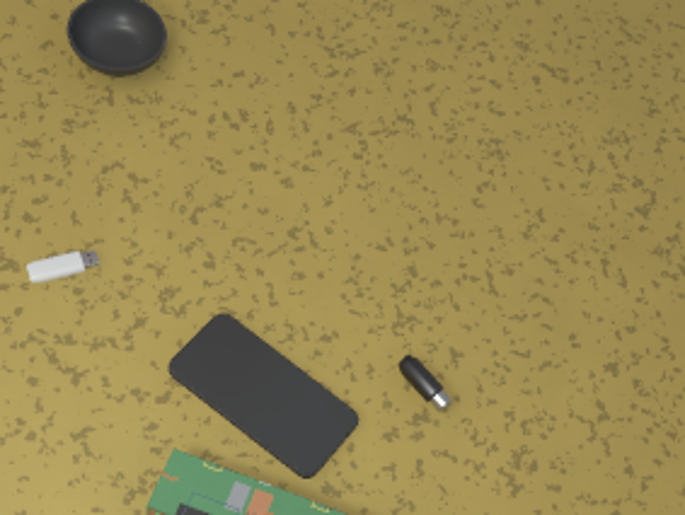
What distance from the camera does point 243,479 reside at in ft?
2.63

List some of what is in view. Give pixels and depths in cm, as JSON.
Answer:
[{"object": "phone", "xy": [265, 395], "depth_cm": 86.7}, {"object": "USB stick", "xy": [61, 267], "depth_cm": 89.5}]

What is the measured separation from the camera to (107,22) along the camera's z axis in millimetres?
1022

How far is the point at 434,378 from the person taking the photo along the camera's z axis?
34.91 inches

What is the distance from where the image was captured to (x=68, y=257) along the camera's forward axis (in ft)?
2.95

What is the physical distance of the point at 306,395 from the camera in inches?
34.33

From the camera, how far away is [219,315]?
2.938 ft

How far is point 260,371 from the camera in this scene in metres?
0.88

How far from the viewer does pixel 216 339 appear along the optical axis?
885mm
